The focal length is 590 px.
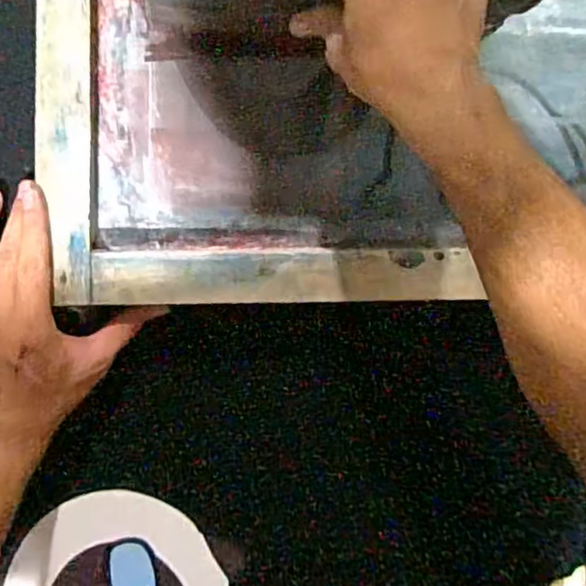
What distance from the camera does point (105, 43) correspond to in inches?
15.70

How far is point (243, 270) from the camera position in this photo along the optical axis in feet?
1.379

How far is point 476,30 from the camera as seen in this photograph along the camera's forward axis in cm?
31.9

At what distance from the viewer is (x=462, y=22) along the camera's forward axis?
0.314 metres

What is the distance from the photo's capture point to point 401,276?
45.5cm

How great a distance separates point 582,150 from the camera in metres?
0.518

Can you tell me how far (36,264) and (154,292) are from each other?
0.266 feet

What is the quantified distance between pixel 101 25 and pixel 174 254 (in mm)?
178

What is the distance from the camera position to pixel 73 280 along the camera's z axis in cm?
38.9

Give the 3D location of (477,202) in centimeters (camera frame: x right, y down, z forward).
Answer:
(9.1, -5.0, 31.1)

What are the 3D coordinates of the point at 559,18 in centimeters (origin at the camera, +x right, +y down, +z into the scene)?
(21.8, -23.4, 49.1)

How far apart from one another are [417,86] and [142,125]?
0.209m

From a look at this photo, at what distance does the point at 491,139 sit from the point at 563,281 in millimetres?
77

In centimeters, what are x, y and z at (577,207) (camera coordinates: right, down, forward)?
(13.9, -4.8, 31.2)

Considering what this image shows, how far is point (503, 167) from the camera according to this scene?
11.96 inches

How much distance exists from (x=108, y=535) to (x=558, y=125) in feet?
1.590

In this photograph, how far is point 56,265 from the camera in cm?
38.3
